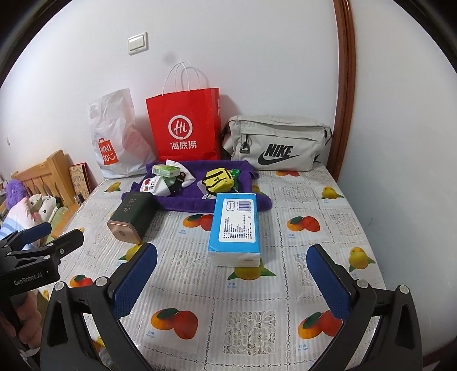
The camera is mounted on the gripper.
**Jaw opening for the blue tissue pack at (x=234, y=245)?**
About 87 millimetres.

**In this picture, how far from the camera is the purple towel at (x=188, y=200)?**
The purple towel at (x=188, y=200) sits about 419 millimetres away.

